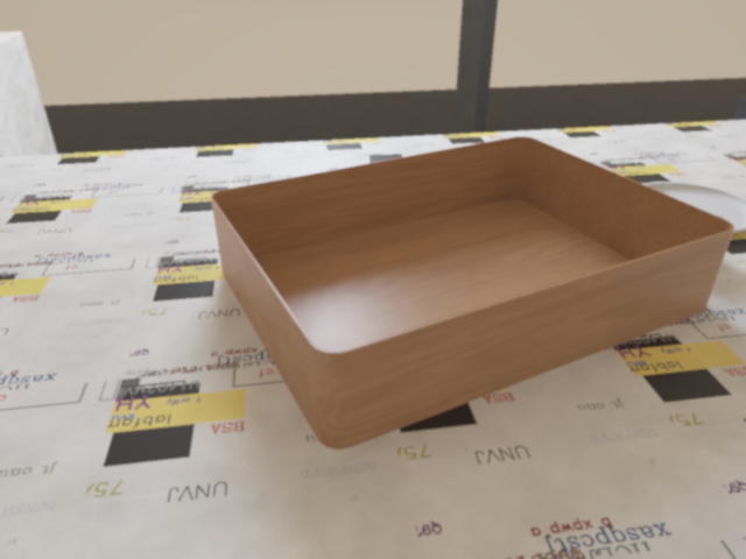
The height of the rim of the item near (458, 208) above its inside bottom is 78 millimetres.
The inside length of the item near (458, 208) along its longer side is 372 millimetres.
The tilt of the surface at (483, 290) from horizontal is 0 deg.
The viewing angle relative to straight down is 59 deg.
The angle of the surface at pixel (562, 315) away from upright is 0 deg.
